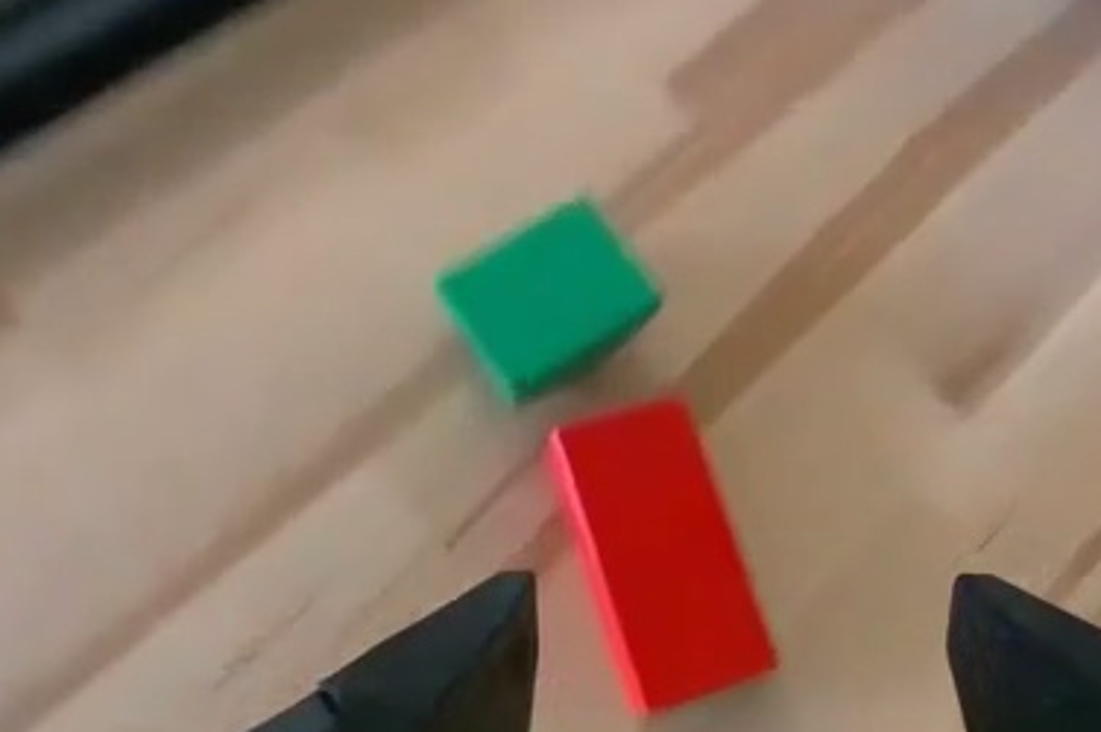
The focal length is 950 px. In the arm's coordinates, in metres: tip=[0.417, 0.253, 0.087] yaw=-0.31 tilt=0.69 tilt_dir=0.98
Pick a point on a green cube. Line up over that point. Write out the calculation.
Green cube: pixel (546, 297)
Spot straight below the gripper: (634, 679)
Offset right in the image ~ -0.021 m
Offset up in the image ~ 0.075 m
Image right, in the arm's axes = (cos(yaw), sin(yaw)) = (cos(-0.31), sin(-0.31)) = (0.952, -0.305)
Image up, in the arm's axes = (-sin(yaw), cos(yaw)) = (0.305, 0.952)
Move = offset right * image right + offset up * image up = -0.021 * (0.952, -0.305) + 0.075 * (0.305, 0.952) = (0.003, 0.078) m
New position = tip + move = (0.417, 0.253) + (0.003, 0.078) = (0.420, 0.331) m
Length of the move = sqrt(0.003**2 + 0.078**2) = 0.078 m
Already lined up (within 0.02 m)? 0.078 >= 0.02, so no
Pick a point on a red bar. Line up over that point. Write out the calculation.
Red bar: pixel (660, 557)
Spot straight below the gripper: (634, 679)
Offset right in the image ~ 0.005 m
Offset up in the image ~ 0.024 m
Image right, in the arm's axes = (cos(yaw), sin(yaw)) = (cos(-0.31), sin(-0.31)) = (0.952, -0.305)
Image up, in the arm's axes = (-sin(yaw), cos(yaw)) = (0.305, 0.952)
Move = offset right * image right + offset up * image up = 0.005 * (0.952, -0.305) + 0.024 * (0.305, 0.952) = (0.012, 0.021) m
New position = tip + move = (0.417, 0.253) + (0.012, 0.021) = (0.429, 0.274) m
Length of the move = sqrt(0.012**2 + 0.021**2) = 0.024 m
Already lined up (within 0.02 m)? 0.024 >= 0.02, so no
